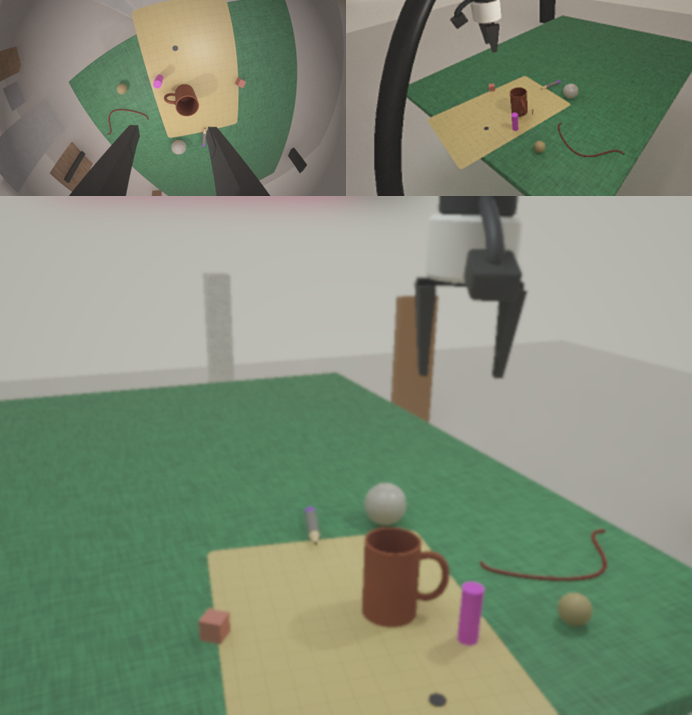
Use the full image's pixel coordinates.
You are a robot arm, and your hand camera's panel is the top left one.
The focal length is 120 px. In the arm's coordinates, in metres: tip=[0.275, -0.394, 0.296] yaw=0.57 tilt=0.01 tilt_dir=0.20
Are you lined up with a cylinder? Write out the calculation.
Cylinder: pixel (158, 81)
Going straight down, the gripper lands at: (173, 65)
Error right in the image ≈ -0.042 m
Error up in the image ≈ -0.034 m
Image right, in the arm's axes = (cos(yaw), sin(yaw)) = (cos(0.57), sin(0.57)) = (0.842, 0.540)
Image up, in the arm's axes = (-sin(yaw), cos(yaw)) = (-0.540, 0.842)
Move = error right * image right + error up * image up = -0.042 * (0.842, 0.540) + (-0.034) * (-0.540, 0.842) = (-0.017, -0.051) m
New position = tip + move = (0.275, -0.394) + (-0.017, -0.051) = (0.258, -0.445) m
Distance to move = sqrt((-0.017)^2 + (-0.051)^2) = 0.054 m
Lined up (within 0.02 m)? 0.054 >= 0.02, so no
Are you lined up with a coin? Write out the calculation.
Coin: pixel (175, 48)
Going straight down, the gripper lands at: (173, 65)
Error right in the image ≈ 0.005 m
Error up in the image ≈ 0.058 m
Image right, in the arm's axes = (cos(yaw), sin(yaw)) = (cos(0.57), sin(0.57)) = (0.842, 0.540)
Image up, in the arm's axes = (-sin(yaw), cos(yaw)) = (-0.540, 0.842)
Move = error right * image right + error up * image up = 0.005 * (0.842, 0.540) + 0.058 * (-0.540, 0.842) = (-0.027, 0.052) m
New position = tip + move = (0.275, -0.394) + (-0.027, 0.052) = (0.248, -0.342) m
Distance to move = sqrt((-0.027)^2 + 0.052^2) = 0.059 m
Lined up (within 0.02 m)? 0.059 >= 0.02, so no
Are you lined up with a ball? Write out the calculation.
Ball: pixel (121, 88)
Going straight down, the gripper lands at: (173, 65)
Error right in the image ≈ -0.175 m
Error up in the image ≈ -0.071 m
Image right, in the arm's axes = (cos(yaw), sin(yaw)) = (cos(0.57), sin(0.57)) = (0.842, 0.540)
Image up, in the arm's axes = (-sin(yaw), cos(yaw)) = (-0.540, 0.842)
Move = error right * image right + error up * image up = -0.175 * (0.842, 0.540) + (-0.071) * (-0.540, 0.842) = (-0.109, -0.154) m
New position = tip + move = (0.275, -0.394) + (-0.109, -0.154) = (0.166, -0.548) m
Distance to move = sqrt((-0.109)^2 + (-0.154)^2) = 0.189 m
Lined up (within 0.02 m)? 0.189 >= 0.02, so no
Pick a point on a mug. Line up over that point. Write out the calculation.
Mug: pixel (185, 103)
Going straight down, the gripper lands at: (173, 65)
Error right in the image ≈ 0.046 m
Error up in the image ≈ -0.130 m
Image right, in the arm's axes = (cos(yaw), sin(yaw)) = (cos(0.57), sin(0.57)) = (0.842, 0.540)
Image up, in the arm's axes = (-sin(yaw), cos(yaw)) = (-0.540, 0.842)
Move = error right * image right + error up * image up = 0.046 * (0.842, 0.540) + (-0.130) * (-0.540, 0.842) = (0.109, -0.085) m
New position = tip + move = (0.275, -0.394) + (0.109, -0.085) = (0.384, -0.479) m
Distance to move = sqrt(0.109^2 + (-0.085)^2) = 0.138 m
Already lined up (within 0.02 m)? 0.138 >= 0.02, so no
